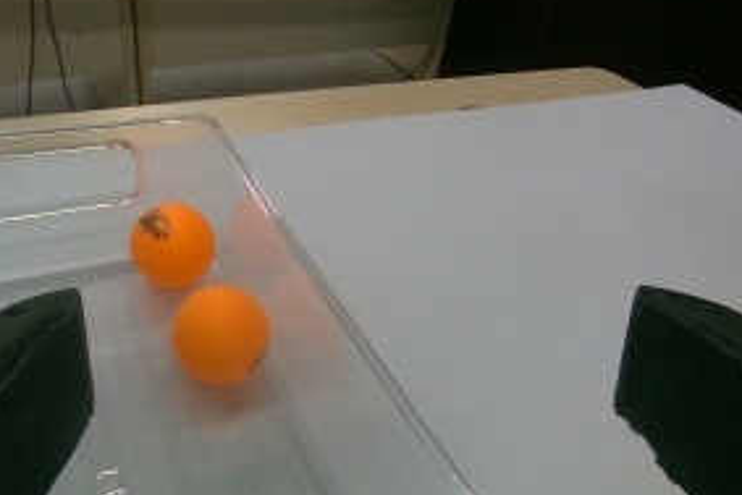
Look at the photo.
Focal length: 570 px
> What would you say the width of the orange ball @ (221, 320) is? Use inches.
1.5
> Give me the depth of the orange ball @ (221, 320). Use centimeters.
22.0
